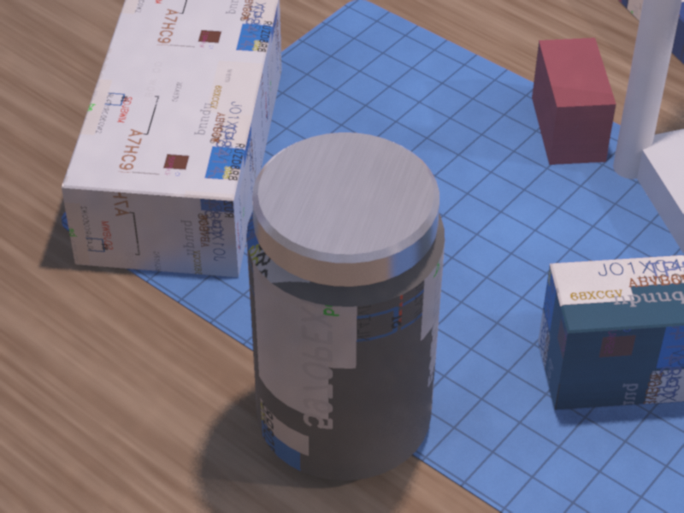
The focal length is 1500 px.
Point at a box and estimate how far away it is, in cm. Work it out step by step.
Pixel: (175, 137)
Edges: (86, 113), (264, 150)
Span in pixels = √((264 - 86)² + (150 - 113)²) = 182 px
Physical span ≈ 8.4 cm
Distance = focal length × physical span / span in pixels = 1500 × 8.4 / 182 = 69.2 cm
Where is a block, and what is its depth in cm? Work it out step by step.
Pixel: (573, 101)
Edges: (570, 38), (577, 162)
Span in pixels = √((577 - 570)² + (162 - 38)²) = 124 px
Physical span ≈ 5.9 cm
Distance = focal length × physical span / span in pixels = 1500 × 5.9 / 124 = 71.4 cm
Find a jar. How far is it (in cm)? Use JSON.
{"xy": [344, 303], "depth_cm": 49.1}
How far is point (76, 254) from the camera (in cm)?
64.1
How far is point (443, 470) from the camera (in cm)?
57.2
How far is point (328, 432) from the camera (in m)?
0.541
